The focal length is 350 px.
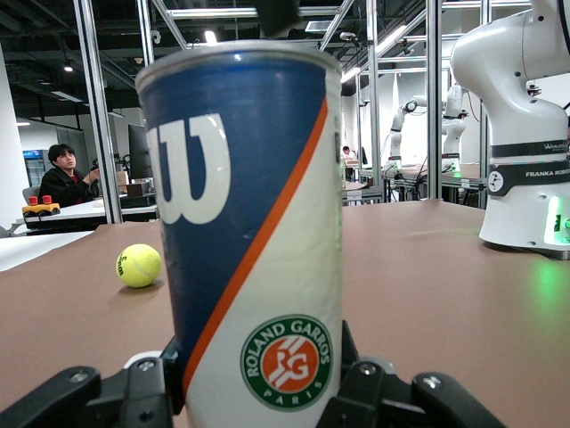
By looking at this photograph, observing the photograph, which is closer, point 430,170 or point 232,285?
point 232,285

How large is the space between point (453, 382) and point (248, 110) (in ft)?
0.34

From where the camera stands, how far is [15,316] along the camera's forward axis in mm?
464

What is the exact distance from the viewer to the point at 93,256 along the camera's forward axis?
77.4cm

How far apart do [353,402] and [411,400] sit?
2.7cm

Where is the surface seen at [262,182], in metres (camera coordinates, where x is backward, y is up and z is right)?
(-0.099, 0.010, -0.007)

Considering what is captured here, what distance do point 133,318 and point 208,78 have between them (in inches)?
16.43

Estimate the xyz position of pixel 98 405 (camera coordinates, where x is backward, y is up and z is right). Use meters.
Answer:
(-0.103, -0.056, -0.057)

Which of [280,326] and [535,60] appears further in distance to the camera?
[535,60]

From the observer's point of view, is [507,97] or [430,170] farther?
[430,170]

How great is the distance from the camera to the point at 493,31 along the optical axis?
563 mm

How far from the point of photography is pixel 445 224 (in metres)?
0.85

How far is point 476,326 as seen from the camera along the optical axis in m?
0.36

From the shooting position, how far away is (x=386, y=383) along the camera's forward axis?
10.9 centimetres

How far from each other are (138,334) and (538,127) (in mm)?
652

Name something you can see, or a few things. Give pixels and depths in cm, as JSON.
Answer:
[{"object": "can", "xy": [245, 240], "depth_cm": 10.1}, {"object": "loose ball", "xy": [140, 265], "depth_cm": 52.9}]

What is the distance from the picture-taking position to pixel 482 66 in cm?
58.2

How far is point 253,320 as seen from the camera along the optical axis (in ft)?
0.34
